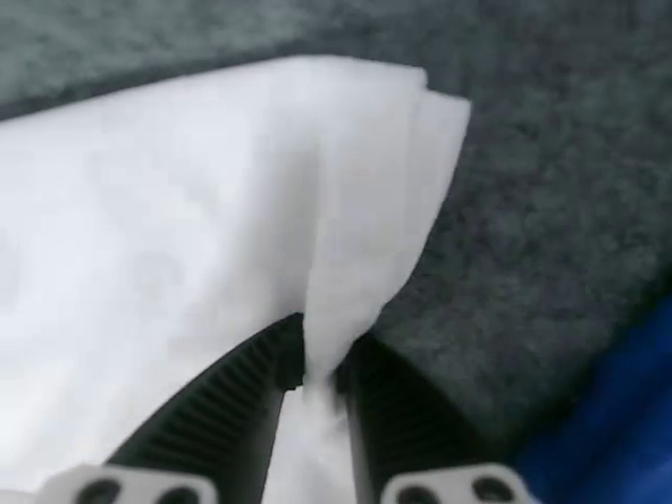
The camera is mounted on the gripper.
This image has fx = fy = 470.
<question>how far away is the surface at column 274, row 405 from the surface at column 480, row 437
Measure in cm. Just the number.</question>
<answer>4.3</answer>
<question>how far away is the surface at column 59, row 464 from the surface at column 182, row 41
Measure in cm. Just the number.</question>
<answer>12.3</answer>
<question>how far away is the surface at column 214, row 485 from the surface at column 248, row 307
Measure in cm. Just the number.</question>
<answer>5.2</answer>
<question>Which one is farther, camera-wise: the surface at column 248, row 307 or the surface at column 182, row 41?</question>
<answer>surface at column 248, row 307</answer>
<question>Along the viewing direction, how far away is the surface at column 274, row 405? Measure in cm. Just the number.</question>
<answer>10.3</answer>
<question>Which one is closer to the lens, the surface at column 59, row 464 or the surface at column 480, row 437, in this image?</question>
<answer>surface at column 480, row 437</answer>
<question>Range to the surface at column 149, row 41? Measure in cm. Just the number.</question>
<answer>9.6</answer>
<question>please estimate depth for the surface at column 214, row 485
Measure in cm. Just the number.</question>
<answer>7.7</answer>
